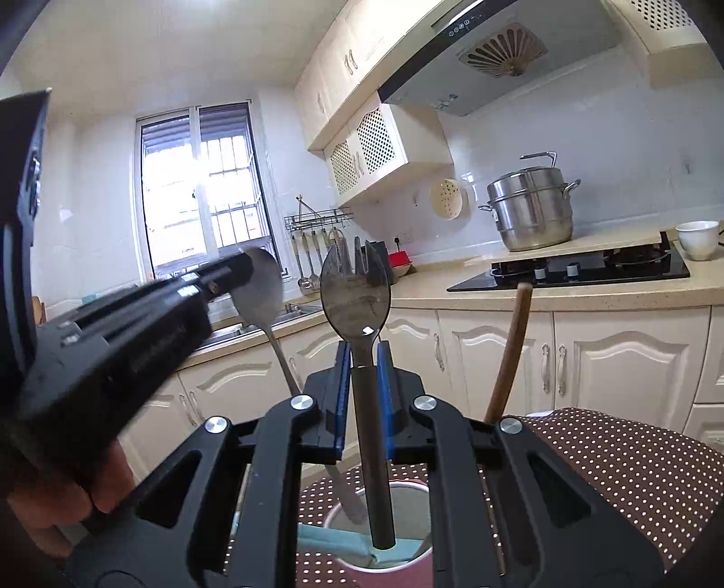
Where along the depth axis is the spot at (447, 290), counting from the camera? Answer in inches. That's 35.7 inches.
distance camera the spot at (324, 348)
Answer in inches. Approximately 43.9 inches.
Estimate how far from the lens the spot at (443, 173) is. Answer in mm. I'd estimate 1386 millimeters.
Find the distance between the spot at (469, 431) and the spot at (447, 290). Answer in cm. I'd say 87.9 centimeters.
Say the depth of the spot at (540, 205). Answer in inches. 27.2 inches, roughly.
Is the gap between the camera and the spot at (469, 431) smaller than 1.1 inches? nope
